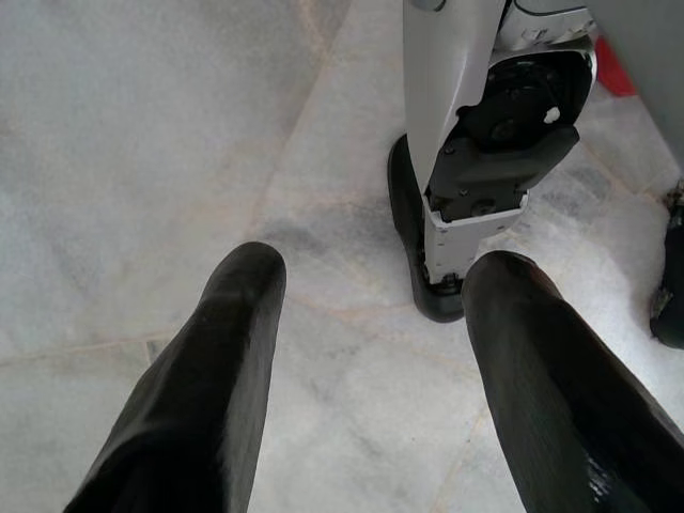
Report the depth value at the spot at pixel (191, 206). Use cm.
about 47.1 cm
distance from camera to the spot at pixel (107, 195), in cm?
about 47.1 cm
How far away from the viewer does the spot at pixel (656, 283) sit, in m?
about 0.480 m
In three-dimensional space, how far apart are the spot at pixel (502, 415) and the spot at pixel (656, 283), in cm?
about 51.1 cm
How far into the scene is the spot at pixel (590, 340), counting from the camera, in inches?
about 2.8 in
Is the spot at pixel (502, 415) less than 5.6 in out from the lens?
yes
